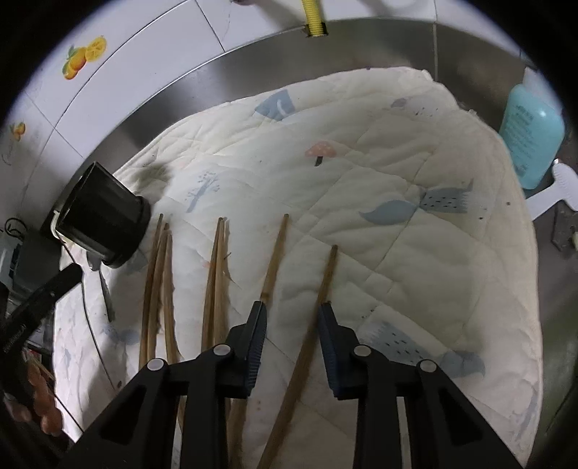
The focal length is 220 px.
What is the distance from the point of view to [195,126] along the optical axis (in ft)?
0.83

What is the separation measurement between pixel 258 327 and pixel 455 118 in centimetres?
24.8

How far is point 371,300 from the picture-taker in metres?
0.13

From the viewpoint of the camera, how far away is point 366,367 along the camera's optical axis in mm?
69

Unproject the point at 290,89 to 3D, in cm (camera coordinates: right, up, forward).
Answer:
(0.1, 19.6, 22.2)

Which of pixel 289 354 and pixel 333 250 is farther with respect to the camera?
pixel 333 250

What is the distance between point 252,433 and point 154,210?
28.1 centimetres

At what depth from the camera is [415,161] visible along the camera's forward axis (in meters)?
0.16

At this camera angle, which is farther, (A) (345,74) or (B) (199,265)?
(A) (345,74)

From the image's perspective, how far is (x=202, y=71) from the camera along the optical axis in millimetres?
201

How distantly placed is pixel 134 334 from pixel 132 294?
0.05m

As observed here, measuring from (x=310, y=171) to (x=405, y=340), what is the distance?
158 mm

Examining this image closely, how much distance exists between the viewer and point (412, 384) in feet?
0.20

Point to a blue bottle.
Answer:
[531, 133]

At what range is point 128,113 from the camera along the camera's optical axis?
0.23 metres

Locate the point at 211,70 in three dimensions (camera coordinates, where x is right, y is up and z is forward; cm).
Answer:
(-10.2, 23.0, 20.2)

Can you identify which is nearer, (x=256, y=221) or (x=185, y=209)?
(x=256, y=221)

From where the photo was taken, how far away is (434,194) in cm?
13.9
